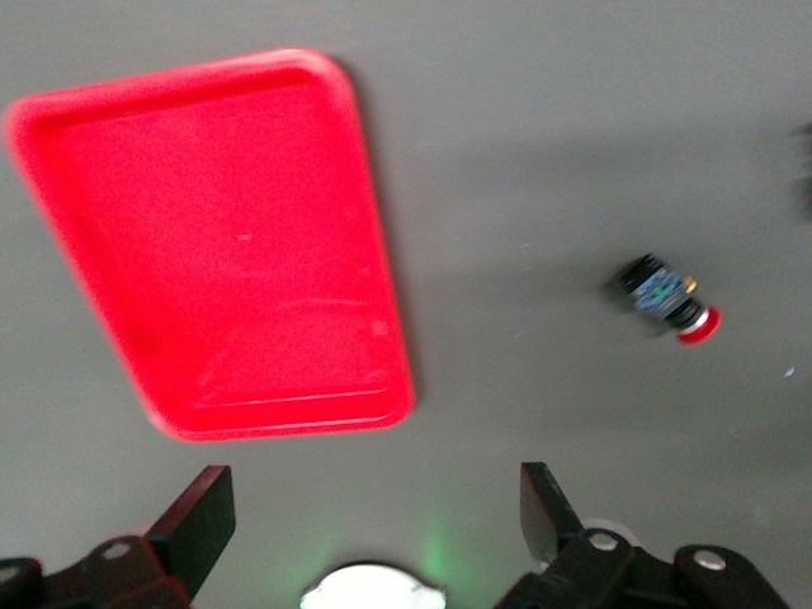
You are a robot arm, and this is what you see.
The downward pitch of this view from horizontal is 62°.
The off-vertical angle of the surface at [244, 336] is 89°.
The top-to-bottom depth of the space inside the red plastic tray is 1.1 in.
